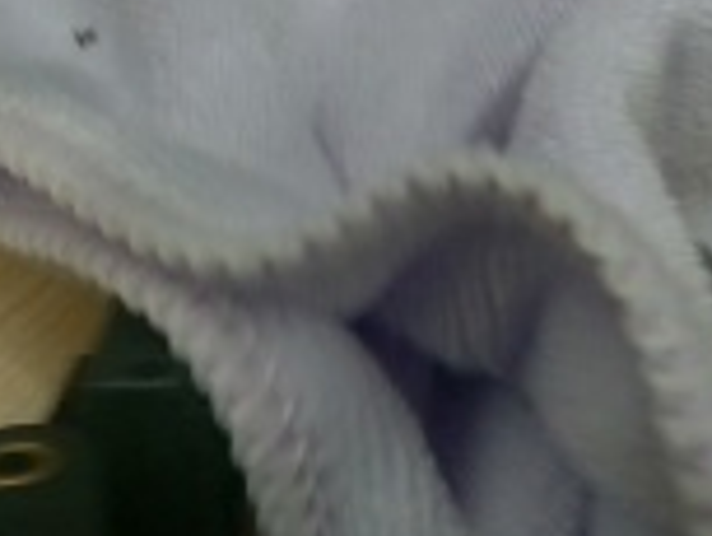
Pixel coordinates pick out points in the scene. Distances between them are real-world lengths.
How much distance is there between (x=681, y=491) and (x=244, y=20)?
0.06 metres

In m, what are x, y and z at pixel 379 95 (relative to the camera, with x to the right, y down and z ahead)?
(0.002, -0.017, 0.102)

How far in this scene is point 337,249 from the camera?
0.08 m

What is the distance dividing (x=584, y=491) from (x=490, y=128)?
38 mm

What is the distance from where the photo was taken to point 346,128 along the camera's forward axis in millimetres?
101

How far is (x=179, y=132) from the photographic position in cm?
9.4

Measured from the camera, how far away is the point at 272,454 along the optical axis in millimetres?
74

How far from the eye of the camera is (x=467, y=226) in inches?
2.97

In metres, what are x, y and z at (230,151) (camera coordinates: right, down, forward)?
(-0.012, -0.011, 0.094)

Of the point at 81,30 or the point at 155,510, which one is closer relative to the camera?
the point at 155,510

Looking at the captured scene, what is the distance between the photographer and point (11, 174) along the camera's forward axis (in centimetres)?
9.0

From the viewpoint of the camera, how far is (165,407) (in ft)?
0.24

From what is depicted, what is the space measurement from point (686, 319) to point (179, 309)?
37 millimetres

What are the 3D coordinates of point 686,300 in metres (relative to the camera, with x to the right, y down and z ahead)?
(0.022, 0.002, 0.069)

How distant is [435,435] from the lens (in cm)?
8.6

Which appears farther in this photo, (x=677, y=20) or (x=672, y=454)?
(x=677, y=20)

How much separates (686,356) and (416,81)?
0.05m

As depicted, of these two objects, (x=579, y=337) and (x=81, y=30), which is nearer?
(x=579, y=337)

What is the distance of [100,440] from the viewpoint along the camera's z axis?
0.239ft
